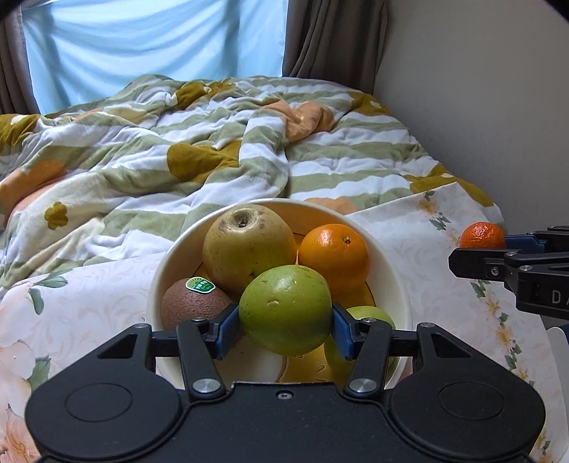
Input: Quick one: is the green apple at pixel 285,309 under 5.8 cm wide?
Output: yes
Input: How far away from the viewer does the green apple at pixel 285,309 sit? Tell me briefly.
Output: Maybe 12.0 cm.
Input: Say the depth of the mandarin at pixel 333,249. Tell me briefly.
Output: Maybe 19.4 cm.
